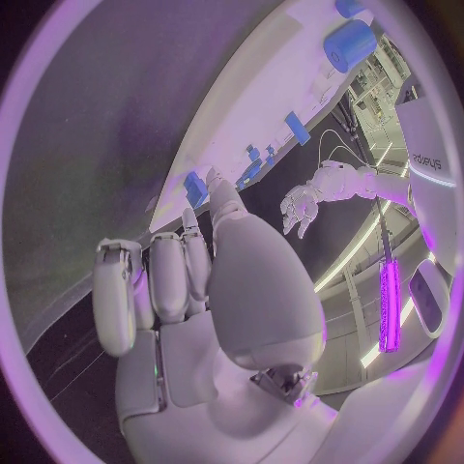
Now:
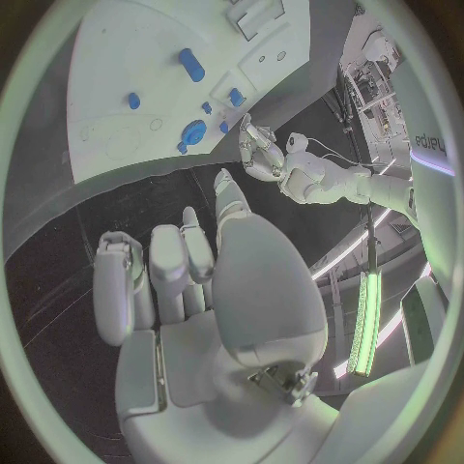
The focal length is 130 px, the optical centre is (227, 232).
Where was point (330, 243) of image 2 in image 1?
[345, 240]
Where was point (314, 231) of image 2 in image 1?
[331, 232]
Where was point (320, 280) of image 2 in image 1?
[337, 277]
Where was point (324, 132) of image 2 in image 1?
[334, 141]
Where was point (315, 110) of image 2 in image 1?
[325, 122]
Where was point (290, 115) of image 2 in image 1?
hidden
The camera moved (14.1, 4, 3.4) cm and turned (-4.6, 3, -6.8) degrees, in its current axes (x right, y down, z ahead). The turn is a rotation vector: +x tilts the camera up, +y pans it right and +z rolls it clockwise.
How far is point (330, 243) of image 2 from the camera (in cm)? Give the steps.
In image 1: (345, 240)
Lens distortion: too large to triangulate
Depth ≈ 104.6 cm
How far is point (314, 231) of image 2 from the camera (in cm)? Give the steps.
In image 1: (331, 232)
Lens distortion: too large to triangulate
Depth ≈ 102.7 cm
